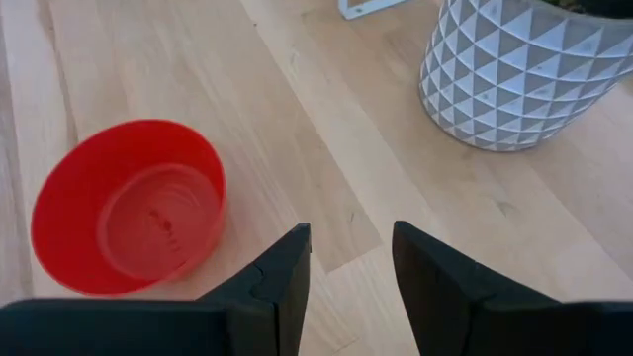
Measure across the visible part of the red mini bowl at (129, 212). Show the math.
Real size ≈ 11.0 cm
Opposite edges: (103, 132), (153, 284)
Size in the image = √((153 - 103)² + (284 - 132)²) = 160 px
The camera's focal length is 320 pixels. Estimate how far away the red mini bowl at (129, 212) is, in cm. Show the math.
Depth = focal length · real size / size in the image = 320 · 11.0 / 160 = 22.0 cm
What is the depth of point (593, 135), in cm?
27.1
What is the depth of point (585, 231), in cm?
23.6
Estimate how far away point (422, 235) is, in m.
0.09
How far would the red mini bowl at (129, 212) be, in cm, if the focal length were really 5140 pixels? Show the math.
Depth = focal length · real size / size in the image = 5140 · 11.0 / 160 = 353.4 cm
